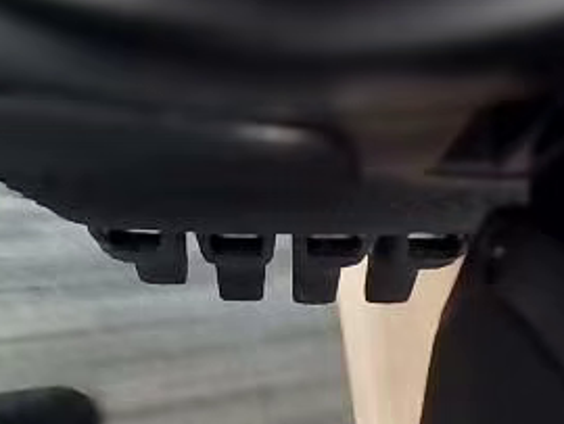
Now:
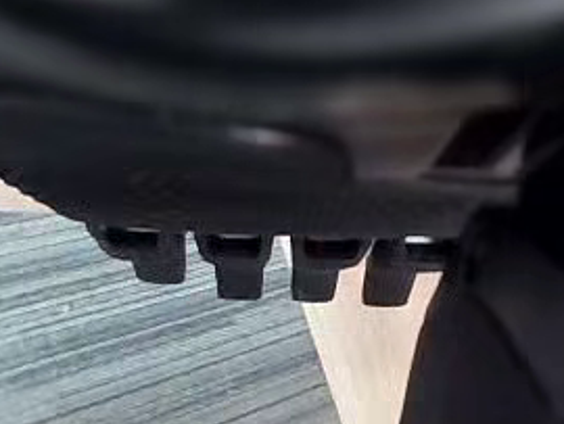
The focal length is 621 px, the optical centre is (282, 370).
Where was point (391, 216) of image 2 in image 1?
on the gripper
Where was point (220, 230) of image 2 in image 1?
on the gripper
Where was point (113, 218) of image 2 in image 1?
on the gripper
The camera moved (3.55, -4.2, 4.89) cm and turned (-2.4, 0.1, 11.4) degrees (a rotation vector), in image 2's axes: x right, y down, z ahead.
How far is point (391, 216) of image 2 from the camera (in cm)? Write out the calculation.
In image 1: it moves with the camera, so can't triangulate
Depth ~ 6.4 cm
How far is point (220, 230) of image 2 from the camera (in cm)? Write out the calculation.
In image 1: it moves with the camera, so can't triangulate
Depth ~ 7.9 cm
